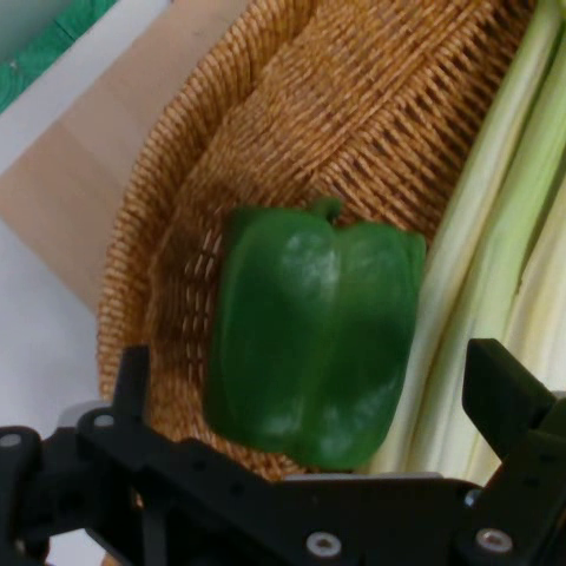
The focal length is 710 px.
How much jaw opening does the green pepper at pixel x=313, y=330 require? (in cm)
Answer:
Best guess: 5.8 cm.
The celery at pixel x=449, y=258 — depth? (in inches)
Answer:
Estimated at 9.7 in.
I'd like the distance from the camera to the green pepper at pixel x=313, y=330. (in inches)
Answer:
About 8.2 in.
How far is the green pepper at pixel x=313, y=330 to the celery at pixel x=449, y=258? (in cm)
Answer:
6.9 cm or so.
